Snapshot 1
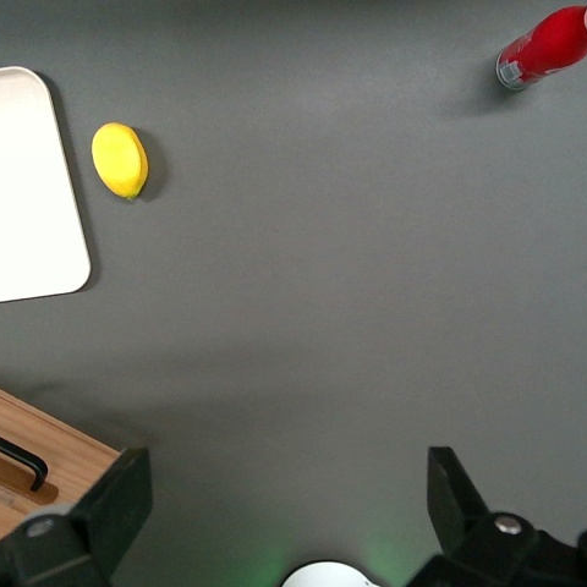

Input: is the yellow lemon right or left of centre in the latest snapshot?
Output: left
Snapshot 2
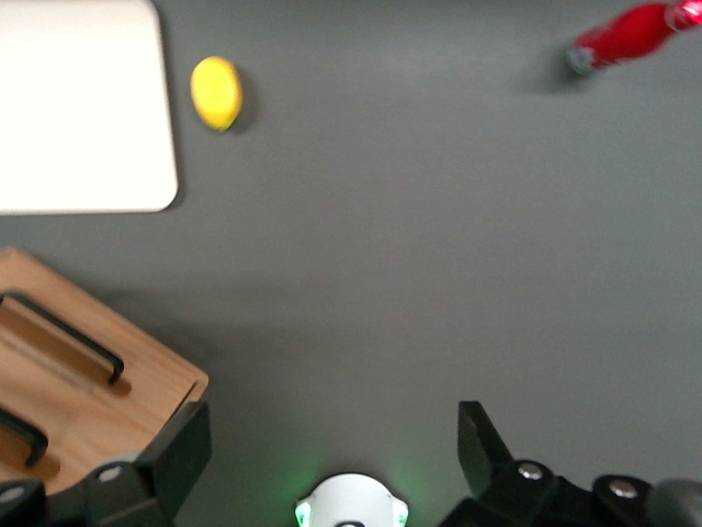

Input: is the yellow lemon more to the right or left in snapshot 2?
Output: left
